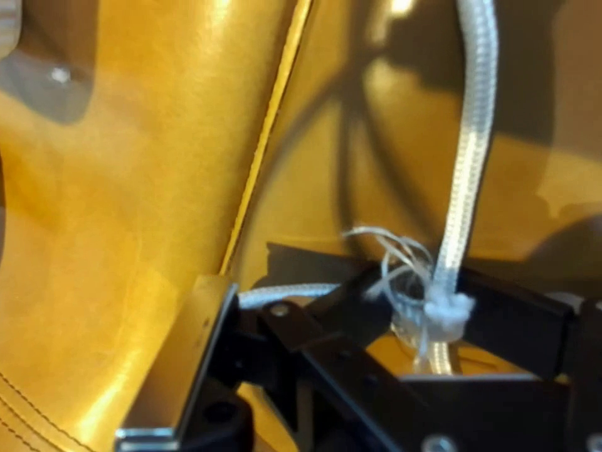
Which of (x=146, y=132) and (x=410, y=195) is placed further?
(x=146, y=132)

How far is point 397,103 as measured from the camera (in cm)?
14.4

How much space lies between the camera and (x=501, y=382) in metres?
0.09

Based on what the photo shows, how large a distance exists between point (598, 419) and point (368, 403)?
0.04 meters

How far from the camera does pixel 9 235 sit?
0.745 ft

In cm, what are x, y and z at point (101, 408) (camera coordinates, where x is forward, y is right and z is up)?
(20.6, -8.6, -7.9)

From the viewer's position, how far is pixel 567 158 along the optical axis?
131 mm

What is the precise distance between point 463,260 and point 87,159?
6.04 inches

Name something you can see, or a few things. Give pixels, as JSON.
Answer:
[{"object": "thin white rope", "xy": [475, 125]}]

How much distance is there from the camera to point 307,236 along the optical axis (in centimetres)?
17.1

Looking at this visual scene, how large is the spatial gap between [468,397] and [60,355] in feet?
0.64

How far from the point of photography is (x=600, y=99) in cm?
12.5

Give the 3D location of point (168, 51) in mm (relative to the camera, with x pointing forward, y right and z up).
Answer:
(164, -46, 61)

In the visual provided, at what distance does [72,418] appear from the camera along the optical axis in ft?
0.68

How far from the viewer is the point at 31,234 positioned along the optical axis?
221 mm

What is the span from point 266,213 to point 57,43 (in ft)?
0.34

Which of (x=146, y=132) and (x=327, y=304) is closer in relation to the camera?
(x=327, y=304)
